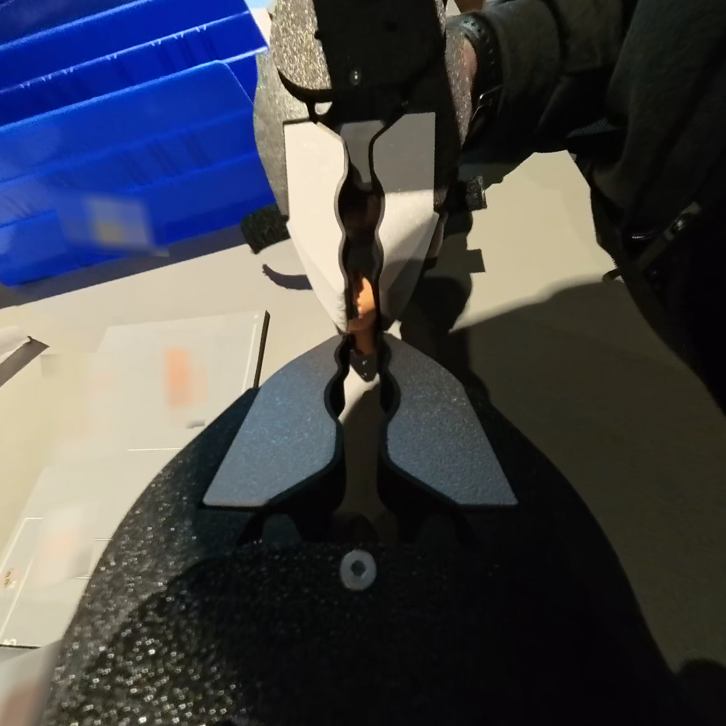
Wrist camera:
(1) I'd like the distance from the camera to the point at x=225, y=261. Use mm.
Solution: 249 millimetres.
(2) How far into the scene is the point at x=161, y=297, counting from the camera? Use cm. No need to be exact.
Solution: 24 centimetres.
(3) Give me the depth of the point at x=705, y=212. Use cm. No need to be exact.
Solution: 13 centimetres.
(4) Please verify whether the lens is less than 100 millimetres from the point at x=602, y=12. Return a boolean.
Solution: False
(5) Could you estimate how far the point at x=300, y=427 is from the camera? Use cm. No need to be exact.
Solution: 8 centimetres.
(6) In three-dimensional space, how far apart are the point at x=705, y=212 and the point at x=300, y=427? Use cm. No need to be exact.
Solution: 20 centimetres.
